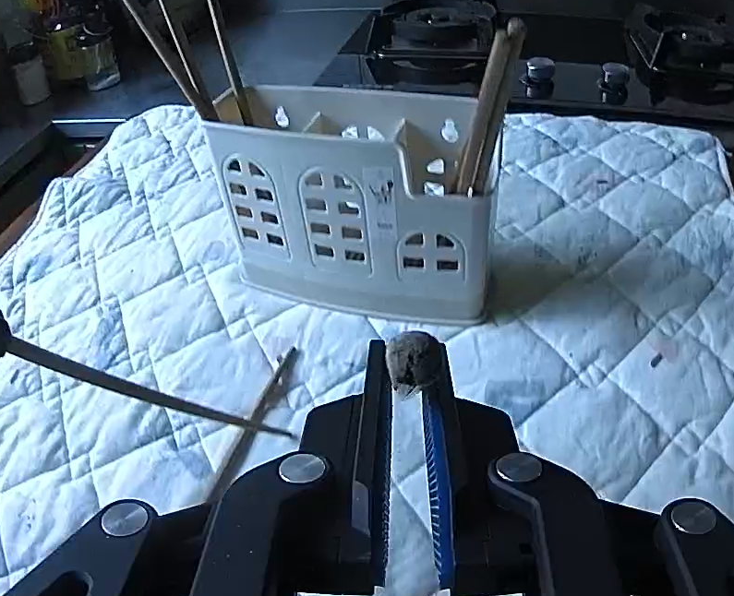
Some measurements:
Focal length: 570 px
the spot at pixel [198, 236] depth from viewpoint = 0.50 m.
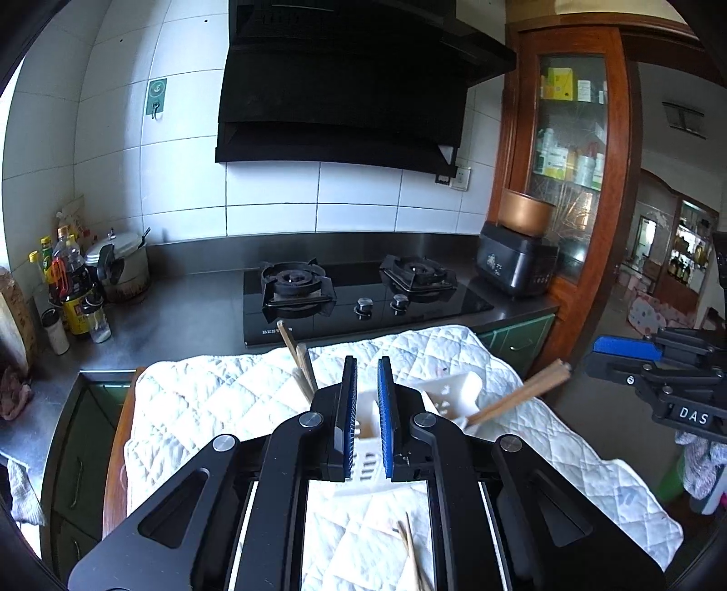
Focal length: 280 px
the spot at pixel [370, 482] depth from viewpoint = 0.27 m.
